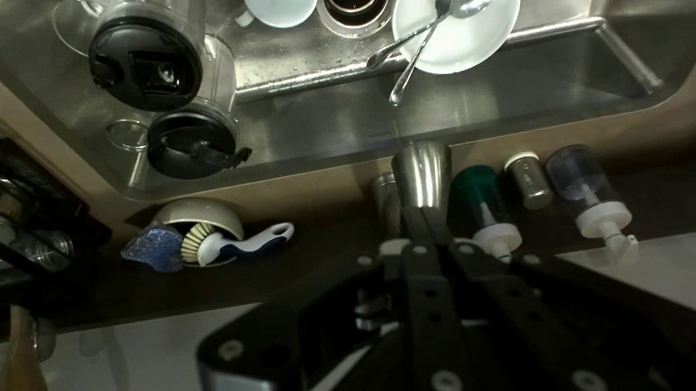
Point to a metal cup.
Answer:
[424, 171]

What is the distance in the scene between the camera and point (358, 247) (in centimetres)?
61.2

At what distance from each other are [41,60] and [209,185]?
230 millimetres

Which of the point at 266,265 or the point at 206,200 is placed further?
the point at 266,265

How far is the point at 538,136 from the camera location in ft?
1.732

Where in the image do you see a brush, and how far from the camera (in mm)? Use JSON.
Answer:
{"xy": [239, 246], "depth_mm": 562}

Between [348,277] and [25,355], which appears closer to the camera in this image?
[348,277]

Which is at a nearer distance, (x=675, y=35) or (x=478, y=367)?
(x=478, y=367)

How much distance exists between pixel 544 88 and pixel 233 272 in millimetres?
533

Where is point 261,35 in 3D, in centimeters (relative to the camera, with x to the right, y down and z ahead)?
(-13.3, -24.0, 59.4)

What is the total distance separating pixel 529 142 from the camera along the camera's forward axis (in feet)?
1.751

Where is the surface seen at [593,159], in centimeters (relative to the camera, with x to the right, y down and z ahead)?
(32.6, -4.9, 53.5)

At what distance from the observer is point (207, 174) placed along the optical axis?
0.499 metres

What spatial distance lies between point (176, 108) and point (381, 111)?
0.300 meters

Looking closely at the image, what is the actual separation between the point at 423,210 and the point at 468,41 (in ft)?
1.650

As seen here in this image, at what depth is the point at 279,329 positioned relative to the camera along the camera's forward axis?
9.2cm

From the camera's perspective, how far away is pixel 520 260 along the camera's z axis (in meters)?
0.121

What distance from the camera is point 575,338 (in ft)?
0.262

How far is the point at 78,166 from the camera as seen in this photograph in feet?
1.641
